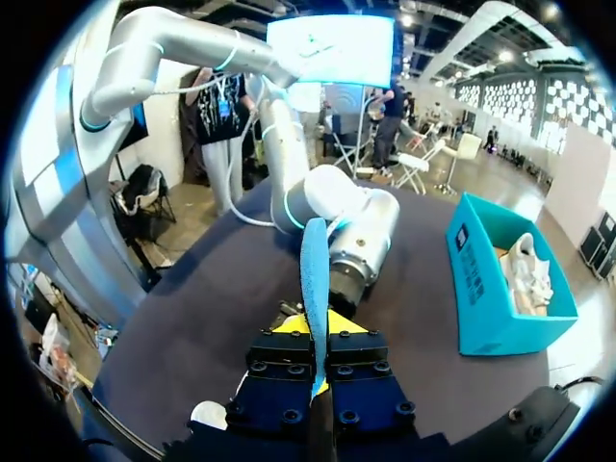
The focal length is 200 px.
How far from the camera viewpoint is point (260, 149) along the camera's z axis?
3.14 m

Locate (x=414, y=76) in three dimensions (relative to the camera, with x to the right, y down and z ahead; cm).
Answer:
(268.1, -463.3, 402.4)

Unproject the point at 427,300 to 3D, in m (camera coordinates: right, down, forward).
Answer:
(0.214, 0.130, 0.355)

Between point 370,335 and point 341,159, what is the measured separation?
2747 mm

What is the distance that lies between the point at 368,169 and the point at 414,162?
0.60 m

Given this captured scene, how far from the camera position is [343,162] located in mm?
2726

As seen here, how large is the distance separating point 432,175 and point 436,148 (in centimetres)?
112.1

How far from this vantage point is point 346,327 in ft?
0.30

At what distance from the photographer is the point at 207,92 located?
106.0 centimetres

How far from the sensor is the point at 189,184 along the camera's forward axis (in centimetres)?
249.6

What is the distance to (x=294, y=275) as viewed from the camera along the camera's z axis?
0.40 metres

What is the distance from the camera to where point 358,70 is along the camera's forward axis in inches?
43.83

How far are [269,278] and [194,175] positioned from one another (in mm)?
2880

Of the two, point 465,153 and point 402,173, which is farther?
point 402,173

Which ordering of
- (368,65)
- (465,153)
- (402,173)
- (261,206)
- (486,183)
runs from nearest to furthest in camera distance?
(261,206) → (368,65) → (465,153) → (402,173) → (486,183)

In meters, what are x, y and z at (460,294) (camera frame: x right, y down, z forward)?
(0.290, 0.120, 0.338)

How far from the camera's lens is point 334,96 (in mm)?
2282

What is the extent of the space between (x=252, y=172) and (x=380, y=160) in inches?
65.57

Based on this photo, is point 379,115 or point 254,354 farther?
point 379,115

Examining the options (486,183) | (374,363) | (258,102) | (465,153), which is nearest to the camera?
(374,363)

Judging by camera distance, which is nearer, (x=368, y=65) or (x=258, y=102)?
(x=258, y=102)

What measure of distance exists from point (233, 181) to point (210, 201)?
0.63m

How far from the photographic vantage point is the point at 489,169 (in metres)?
3.63
